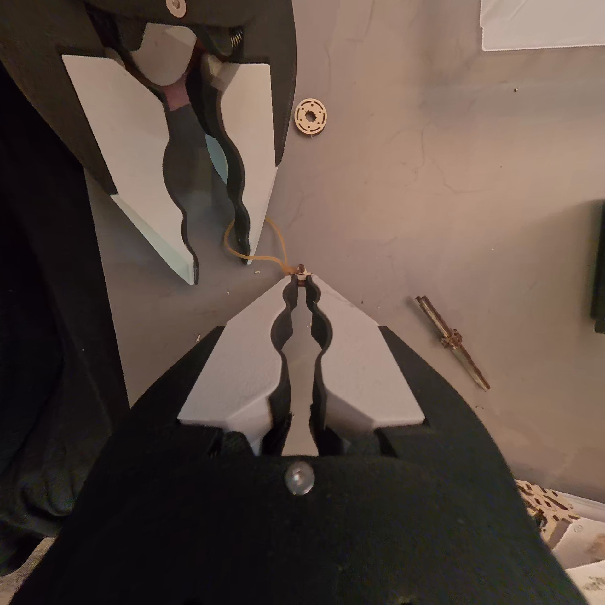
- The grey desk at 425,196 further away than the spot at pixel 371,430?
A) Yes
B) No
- A)
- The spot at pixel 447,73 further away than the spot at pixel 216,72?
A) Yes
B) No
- A)
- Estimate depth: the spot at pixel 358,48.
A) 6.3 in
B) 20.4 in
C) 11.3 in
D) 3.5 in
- A)
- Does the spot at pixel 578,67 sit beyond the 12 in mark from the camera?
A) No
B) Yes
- A)
